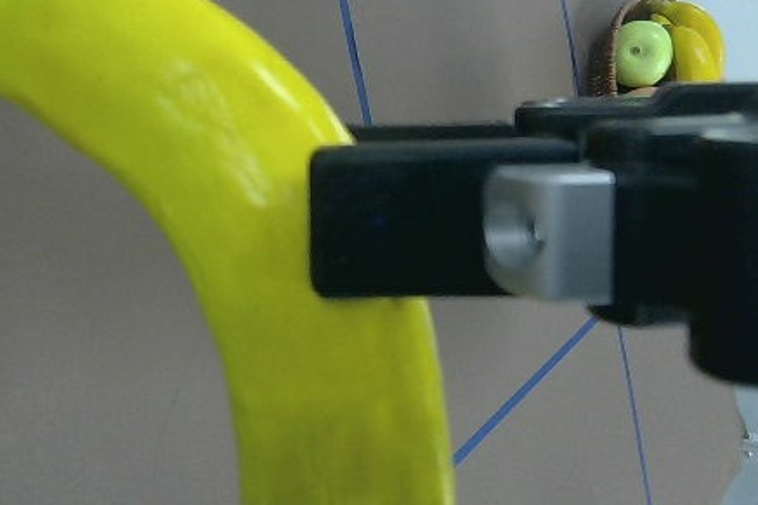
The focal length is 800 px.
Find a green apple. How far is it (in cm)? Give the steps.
Location: (644, 45)
Edge pixels: (644, 21), (644, 85)
Span in the image = 85 - 21 = 64 px
Actual span ≈ 7.2 cm
Depth = focal length × actual span / span in the image = 800 × 7.2 / 64 = 90.0 cm
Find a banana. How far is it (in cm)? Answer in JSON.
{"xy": [134, 66], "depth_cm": 12.8}
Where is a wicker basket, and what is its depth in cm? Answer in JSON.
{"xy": [601, 59], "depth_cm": 91.0}
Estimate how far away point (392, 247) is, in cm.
11.7
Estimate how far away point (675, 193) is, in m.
0.10
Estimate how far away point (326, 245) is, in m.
0.12
